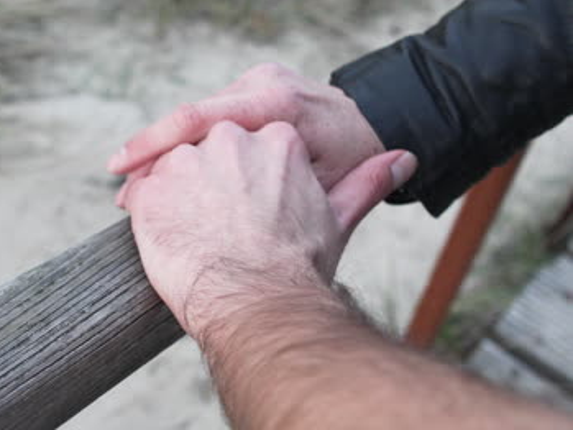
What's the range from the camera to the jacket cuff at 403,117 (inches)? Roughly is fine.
41
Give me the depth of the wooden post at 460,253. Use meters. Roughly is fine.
1.46
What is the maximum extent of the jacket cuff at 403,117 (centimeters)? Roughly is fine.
13
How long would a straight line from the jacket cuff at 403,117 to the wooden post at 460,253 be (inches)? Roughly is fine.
18
